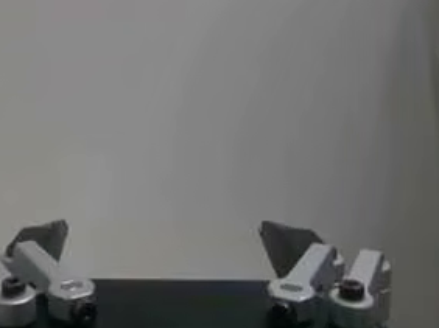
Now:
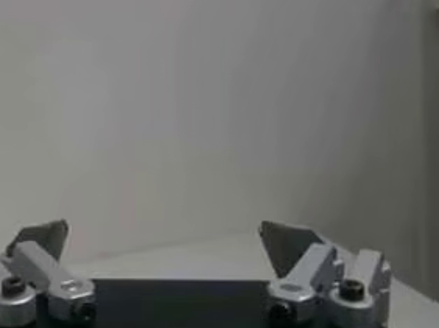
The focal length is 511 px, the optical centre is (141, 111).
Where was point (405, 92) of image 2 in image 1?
[424, 149]
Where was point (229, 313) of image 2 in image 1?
on the gripper
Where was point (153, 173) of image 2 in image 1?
[168, 254]
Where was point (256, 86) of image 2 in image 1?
[267, 155]
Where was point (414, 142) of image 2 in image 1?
out of view
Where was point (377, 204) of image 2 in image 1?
[409, 269]
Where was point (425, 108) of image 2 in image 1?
out of view
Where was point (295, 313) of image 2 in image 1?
on the gripper
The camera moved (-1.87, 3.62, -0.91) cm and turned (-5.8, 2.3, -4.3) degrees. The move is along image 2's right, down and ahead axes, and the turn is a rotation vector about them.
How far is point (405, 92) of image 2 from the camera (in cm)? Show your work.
In image 1: (424, 149)
Lens distortion: small
Without the rotation = (424, 149) rotated by (5.8, -2.3, 4.3) degrees = (395, 117)
Parallax in y = 117 - 92 = 25 px
Pixels from centre = 117 - 111 = 6 px
Depth = (focal length * move down - pixels from centre * move ahead) / parallax = (511 * 3.62 - 6 * (-0.91)) / 25 = (1849.82 - (-5.46)) / 25 = 1855.28 / 25 = 74.2 cm
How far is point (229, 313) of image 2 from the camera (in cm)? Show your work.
In image 1: it moves with the camera, so can't triangulate
Depth ≈ 14.8 cm
